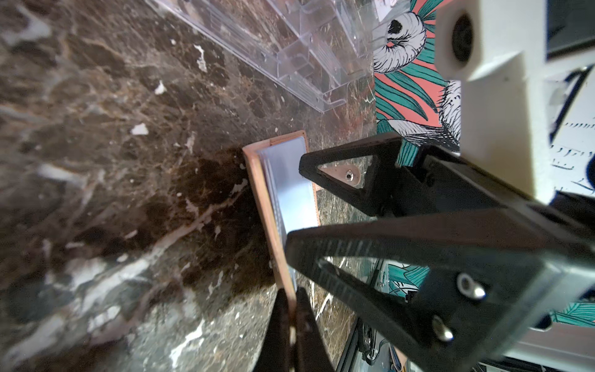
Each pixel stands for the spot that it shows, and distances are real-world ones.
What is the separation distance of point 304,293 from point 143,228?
0.072m

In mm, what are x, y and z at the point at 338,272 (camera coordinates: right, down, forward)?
(21, 38, 91)

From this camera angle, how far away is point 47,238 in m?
0.064

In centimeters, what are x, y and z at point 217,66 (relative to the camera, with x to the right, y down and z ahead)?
(-4.3, -6.2, 12.2)

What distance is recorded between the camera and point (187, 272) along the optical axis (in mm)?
102

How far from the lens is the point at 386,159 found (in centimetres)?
16.1

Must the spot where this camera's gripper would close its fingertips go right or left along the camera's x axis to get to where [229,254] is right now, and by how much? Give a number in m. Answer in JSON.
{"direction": "left", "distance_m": 0.036}

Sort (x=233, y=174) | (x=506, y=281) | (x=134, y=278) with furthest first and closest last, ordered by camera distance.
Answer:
(x=233, y=174) → (x=134, y=278) → (x=506, y=281)

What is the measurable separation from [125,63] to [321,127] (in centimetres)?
20.0

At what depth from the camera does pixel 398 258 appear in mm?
75

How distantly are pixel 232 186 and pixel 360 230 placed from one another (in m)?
0.080

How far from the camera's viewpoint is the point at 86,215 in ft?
0.237

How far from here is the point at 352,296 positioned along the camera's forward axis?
8.9 cm

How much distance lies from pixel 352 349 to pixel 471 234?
36.1cm

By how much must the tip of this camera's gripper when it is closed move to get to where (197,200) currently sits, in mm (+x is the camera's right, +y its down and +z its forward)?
(-48, -41, 14)

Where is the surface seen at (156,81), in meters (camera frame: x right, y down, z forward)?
(-0.060, -0.041, 0.093)

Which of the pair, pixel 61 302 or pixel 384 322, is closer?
pixel 61 302

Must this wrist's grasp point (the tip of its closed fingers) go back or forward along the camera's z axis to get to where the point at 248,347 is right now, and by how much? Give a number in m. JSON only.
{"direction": "forward", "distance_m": 0.041}

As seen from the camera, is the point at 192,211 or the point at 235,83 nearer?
the point at 192,211

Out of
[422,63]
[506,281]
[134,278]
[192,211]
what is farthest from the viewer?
[422,63]

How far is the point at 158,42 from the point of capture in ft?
0.308

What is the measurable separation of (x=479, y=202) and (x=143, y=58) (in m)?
0.152

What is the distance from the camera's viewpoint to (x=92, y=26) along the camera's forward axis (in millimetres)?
75

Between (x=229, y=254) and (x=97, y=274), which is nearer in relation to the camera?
(x=97, y=274)

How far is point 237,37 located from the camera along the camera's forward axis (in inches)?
5.33

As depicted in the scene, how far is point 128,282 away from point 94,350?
2.1 centimetres

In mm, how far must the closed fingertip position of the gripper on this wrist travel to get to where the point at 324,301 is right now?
179
